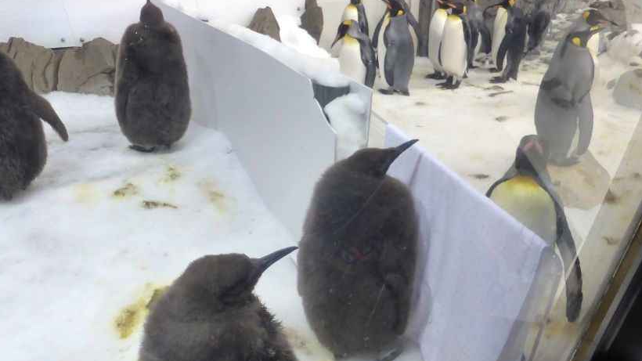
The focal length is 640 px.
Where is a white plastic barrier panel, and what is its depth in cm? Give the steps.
Pixel: (257, 115)
Endpoints: (164, 4), (310, 198)
Span in pixels = sqrt((310 - 164)**2 + (198 - 4)**2) = 243 px
Physical span ~ 127.2 cm
Depth = focal length * physical span / span in pixels = 640 * 127.2 / 243 = 335.0 cm
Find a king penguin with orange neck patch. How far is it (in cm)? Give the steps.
Pixel: (539, 210)
Endpoints: (521, 139), (580, 312)
Span in pixels = sqrt((580 - 521)**2 + (312 - 139)**2) = 183 px
Physical span ~ 65.2 cm
Depth = focal length * physical span / span in pixels = 640 * 65.2 / 183 = 228.0 cm
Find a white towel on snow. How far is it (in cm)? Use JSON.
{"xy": [463, 276], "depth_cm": 200.7}
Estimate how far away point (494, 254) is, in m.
1.873
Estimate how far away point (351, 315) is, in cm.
216.0
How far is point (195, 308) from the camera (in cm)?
162.8
